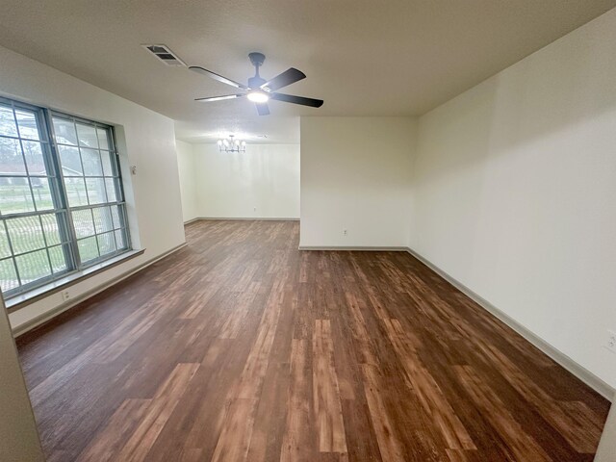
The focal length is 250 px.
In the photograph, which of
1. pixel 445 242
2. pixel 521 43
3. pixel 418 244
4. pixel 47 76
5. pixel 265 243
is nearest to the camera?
pixel 521 43

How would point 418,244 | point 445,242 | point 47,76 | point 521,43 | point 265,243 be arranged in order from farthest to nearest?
1. point 265,243
2. point 418,244
3. point 445,242
4. point 47,76
5. point 521,43

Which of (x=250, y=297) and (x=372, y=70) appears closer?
(x=372, y=70)

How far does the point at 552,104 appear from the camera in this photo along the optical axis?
212 centimetres

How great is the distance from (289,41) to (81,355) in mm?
3220

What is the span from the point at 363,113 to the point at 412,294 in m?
3.16

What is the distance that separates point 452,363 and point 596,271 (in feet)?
4.04

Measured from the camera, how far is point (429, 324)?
8.56ft

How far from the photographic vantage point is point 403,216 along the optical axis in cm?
512

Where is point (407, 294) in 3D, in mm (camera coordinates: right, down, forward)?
(1320, 835, 3297)

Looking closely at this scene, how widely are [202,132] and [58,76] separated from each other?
3681 mm

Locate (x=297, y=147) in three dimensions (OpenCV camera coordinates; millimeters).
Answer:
(-336, -2765, 8266)

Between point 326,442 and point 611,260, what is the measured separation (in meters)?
2.26

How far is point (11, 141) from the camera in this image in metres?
2.44

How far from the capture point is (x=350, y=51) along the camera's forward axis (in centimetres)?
224

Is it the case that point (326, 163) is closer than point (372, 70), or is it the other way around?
point (372, 70)

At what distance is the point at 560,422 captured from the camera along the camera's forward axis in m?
1.56

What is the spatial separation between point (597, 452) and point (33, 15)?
413cm

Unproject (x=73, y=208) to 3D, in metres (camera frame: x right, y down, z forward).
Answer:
(-2.93, -0.28, 3.11)

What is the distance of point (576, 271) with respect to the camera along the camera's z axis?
1.95 m

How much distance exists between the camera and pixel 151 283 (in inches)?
143

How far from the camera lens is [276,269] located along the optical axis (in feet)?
13.7

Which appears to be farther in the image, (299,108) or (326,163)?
(326,163)
